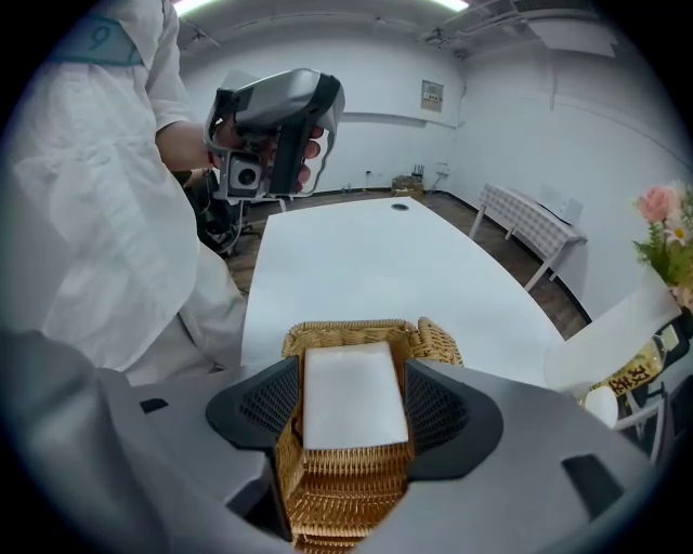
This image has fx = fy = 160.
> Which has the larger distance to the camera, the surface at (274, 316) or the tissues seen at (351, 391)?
surface at (274, 316)
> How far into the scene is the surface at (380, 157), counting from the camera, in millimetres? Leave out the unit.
2475
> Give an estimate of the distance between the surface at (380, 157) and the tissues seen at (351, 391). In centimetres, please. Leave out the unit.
329.2
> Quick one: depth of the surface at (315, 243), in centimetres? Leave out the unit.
41.7
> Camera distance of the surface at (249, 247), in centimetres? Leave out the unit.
182.5
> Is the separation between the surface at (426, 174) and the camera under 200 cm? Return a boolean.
False
